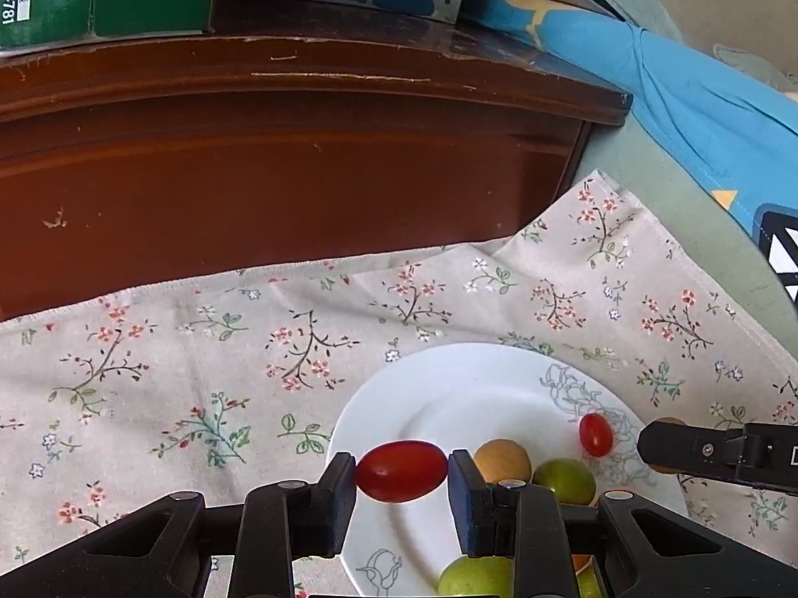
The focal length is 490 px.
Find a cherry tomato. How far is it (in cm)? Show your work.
Location: (402, 471)
Opposite edges: (401, 440), (401, 502)
Span in the image = 502 - 440 = 62 px
True span: about 2.0 cm
Depth = focal length * true span / span in the image = 490 * 2.0 / 62 = 15.8 cm
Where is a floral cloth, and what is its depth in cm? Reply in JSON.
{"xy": [22, 435], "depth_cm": 20.0}
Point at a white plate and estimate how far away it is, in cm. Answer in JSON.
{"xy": [450, 396], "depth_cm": 28.0}
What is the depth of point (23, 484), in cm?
18.3
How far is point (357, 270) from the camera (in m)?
0.349
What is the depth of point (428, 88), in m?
0.255
